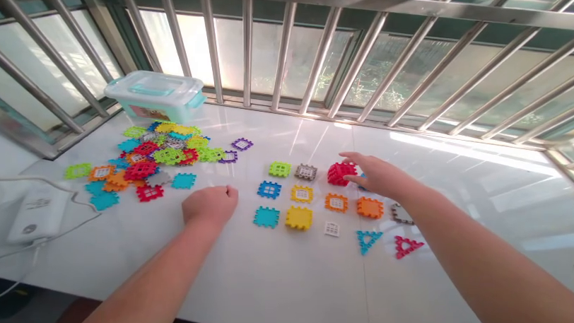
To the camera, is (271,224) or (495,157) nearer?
(271,224)

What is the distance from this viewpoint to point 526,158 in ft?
2.60

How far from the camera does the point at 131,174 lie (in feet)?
1.63

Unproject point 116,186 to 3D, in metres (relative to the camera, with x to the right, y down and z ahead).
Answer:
(-0.396, 0.075, 0.486)

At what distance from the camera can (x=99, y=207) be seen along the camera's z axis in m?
0.46

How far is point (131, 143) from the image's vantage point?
0.57 meters

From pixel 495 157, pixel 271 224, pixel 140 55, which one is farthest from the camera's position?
pixel 495 157

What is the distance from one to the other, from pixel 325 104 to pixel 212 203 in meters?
0.58

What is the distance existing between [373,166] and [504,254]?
216 millimetres

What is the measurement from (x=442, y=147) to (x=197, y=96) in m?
0.85

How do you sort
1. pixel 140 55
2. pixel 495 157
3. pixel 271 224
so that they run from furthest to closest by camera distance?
pixel 495 157 → pixel 140 55 → pixel 271 224

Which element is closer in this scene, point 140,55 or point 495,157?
point 140,55

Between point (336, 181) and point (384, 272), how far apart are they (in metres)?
0.24

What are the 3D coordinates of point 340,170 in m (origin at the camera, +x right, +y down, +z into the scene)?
(0.128, 0.025, 0.552)

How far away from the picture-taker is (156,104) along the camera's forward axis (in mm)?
580

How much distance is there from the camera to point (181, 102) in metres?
0.57

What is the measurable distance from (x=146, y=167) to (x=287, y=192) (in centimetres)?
35.2

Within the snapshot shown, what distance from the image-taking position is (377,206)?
541 mm

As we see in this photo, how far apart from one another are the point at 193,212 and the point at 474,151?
92.2cm

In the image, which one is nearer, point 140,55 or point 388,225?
point 388,225

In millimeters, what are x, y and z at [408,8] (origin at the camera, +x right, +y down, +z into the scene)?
(244, -405, 411)

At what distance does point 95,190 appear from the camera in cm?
48.0

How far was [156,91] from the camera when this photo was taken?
565 mm
